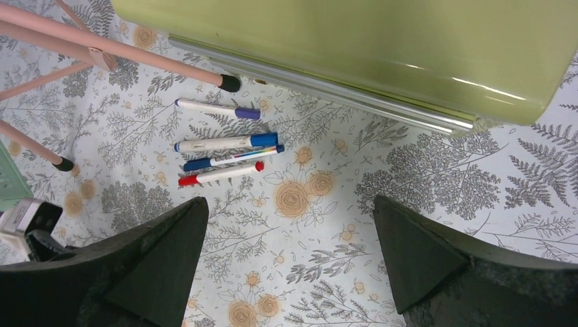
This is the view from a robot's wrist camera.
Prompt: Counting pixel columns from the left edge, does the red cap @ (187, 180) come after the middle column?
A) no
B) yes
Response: A

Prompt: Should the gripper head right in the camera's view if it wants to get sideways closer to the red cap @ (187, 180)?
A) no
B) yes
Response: A

